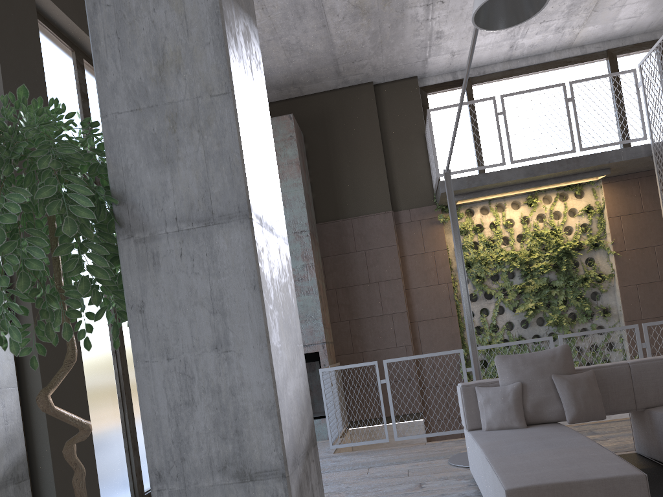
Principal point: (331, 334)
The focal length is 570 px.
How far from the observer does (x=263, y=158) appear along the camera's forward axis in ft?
6.10

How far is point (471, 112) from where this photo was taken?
8577 millimetres

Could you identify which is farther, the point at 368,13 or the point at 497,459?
the point at 368,13

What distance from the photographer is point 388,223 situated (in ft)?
27.8

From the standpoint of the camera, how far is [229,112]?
5.25ft

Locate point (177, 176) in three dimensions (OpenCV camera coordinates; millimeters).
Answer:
(-438, -450, 1618)

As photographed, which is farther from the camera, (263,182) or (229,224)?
(263,182)

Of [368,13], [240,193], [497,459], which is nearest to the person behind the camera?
[240,193]

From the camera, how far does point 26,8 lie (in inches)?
163

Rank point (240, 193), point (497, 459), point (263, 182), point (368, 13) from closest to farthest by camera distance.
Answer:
point (240, 193), point (263, 182), point (497, 459), point (368, 13)

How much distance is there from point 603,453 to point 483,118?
6.83 metres

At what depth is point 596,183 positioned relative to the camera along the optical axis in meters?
8.34

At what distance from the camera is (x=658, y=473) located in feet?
12.7

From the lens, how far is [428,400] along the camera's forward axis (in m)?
8.49

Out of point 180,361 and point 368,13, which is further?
point 368,13

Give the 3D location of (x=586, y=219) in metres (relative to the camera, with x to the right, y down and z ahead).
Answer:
(3.75, -1.69, 8.35)

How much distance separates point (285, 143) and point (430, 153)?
82.7 inches

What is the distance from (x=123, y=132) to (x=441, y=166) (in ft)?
25.0

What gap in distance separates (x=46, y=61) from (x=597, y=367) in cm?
503

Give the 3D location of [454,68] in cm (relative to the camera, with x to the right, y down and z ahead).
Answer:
(184, -398, 853)

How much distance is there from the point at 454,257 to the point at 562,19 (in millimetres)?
3421

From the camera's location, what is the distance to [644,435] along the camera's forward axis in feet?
14.0

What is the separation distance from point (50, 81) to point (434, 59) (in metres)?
5.48
